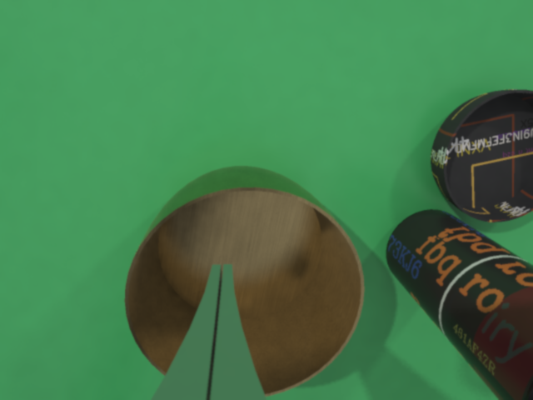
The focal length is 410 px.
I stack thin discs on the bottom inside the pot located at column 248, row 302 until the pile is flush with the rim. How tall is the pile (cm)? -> 6.1 centimeters
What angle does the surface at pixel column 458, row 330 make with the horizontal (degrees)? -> 90 deg
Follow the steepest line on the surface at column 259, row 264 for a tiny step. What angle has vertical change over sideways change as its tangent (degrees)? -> 0 deg
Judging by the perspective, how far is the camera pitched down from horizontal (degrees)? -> 72 deg
